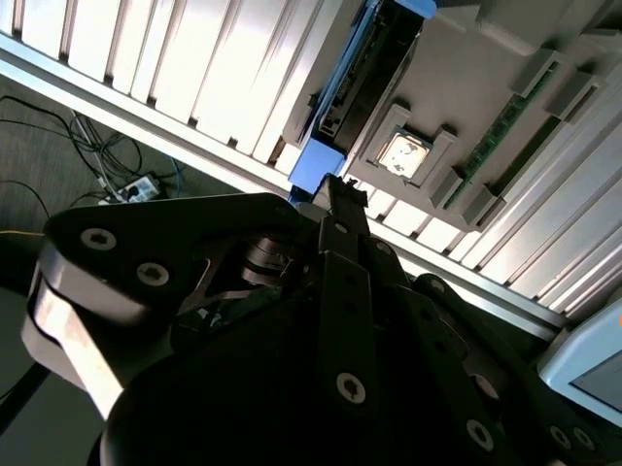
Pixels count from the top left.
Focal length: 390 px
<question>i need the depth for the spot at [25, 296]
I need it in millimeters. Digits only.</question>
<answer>1465</answer>
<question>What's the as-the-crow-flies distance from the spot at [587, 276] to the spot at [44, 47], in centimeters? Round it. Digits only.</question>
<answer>55</answer>
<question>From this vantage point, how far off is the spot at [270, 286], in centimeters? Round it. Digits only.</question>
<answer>12</answer>
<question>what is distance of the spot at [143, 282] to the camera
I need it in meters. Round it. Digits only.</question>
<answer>0.07</answer>
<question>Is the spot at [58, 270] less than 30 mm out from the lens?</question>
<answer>no</answer>
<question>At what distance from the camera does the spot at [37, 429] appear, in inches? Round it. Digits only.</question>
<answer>52</answer>
